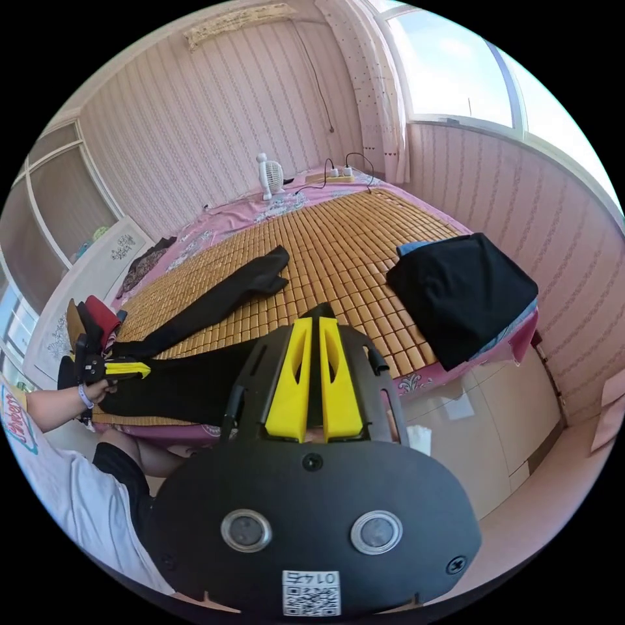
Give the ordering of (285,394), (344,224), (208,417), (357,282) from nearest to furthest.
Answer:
(285,394)
(208,417)
(357,282)
(344,224)

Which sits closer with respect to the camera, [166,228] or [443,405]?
[443,405]

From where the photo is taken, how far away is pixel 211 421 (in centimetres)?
28.7

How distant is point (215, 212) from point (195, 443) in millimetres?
1573

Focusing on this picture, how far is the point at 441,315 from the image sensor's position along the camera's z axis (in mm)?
261

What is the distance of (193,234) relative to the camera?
3.514ft

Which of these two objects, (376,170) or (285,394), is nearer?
(285,394)

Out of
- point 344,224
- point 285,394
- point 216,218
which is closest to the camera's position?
point 285,394

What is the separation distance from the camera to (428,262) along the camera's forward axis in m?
0.31

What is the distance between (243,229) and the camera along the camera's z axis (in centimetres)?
77.6

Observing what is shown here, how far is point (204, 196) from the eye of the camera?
1332mm

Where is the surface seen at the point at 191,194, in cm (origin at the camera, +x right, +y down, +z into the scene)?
(-118.1, -119.6, 127.4)

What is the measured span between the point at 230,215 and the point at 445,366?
1.30 m

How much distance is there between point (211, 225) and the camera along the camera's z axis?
102.2 cm

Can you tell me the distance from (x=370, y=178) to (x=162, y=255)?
1.51m

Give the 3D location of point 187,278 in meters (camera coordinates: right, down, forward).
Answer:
(-0.540, -0.174, 0.654)

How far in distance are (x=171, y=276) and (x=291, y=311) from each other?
2.560 feet

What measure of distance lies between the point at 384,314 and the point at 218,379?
351mm

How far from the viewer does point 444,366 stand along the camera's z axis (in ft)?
0.77

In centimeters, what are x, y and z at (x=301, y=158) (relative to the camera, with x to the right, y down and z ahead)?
(-12.4, -149.0, 130.1)

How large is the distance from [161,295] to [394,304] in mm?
905

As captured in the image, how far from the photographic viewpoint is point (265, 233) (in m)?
0.67

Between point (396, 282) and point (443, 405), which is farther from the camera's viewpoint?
point (443, 405)
